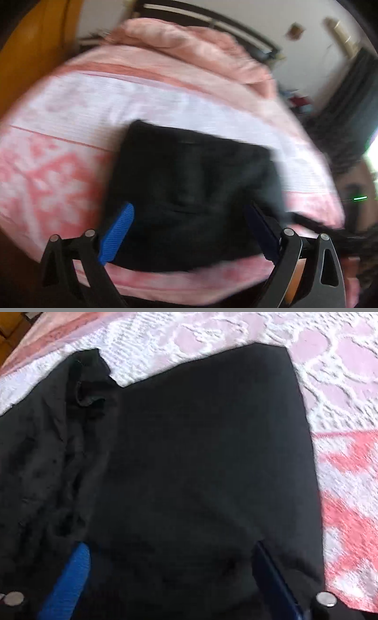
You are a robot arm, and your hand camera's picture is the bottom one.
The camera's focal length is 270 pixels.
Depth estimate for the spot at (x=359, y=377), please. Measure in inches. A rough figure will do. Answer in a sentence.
The distance from the camera to the spot at (x=359, y=377) is 8 in.

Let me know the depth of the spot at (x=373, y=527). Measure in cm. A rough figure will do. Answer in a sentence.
The range from the camera to the spot at (x=373, y=527) is 15 cm.

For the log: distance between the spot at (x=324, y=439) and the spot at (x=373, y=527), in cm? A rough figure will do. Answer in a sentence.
The straight-line distance between the spot at (x=324, y=439) and the spot at (x=373, y=527) is 8 cm.

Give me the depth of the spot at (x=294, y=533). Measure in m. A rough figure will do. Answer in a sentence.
Along the camera's viewing axis, the spot at (x=294, y=533) is 0.14 m out.

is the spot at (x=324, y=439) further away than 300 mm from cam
no

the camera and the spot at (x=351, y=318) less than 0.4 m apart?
yes

